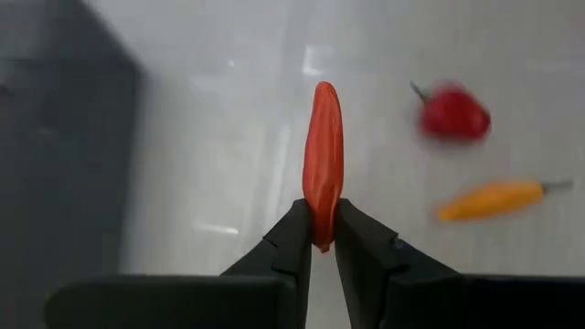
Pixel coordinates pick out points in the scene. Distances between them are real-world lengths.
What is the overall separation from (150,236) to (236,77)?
115 millimetres

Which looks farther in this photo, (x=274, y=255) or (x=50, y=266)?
(x=50, y=266)

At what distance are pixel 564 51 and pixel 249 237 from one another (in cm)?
22.1

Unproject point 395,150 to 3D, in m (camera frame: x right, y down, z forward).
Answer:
(0.060, -0.010, 0.176)

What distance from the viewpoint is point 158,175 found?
0.617 feet

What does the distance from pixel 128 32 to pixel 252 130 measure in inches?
4.80

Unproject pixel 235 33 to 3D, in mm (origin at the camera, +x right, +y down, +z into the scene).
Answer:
(-41, -93, 204)

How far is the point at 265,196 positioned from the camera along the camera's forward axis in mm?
179

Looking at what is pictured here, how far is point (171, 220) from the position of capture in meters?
0.181

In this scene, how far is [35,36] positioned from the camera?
18.6 centimetres

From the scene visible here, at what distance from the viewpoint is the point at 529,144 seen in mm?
169

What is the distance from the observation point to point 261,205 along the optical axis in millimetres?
178

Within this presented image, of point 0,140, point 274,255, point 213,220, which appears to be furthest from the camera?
point 0,140

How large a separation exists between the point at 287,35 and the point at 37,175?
192mm

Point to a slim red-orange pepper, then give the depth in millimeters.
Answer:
[323, 160], 98 millimeters

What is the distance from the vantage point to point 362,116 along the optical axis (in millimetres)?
182

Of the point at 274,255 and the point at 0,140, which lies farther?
the point at 0,140

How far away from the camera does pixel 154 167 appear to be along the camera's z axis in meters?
0.189
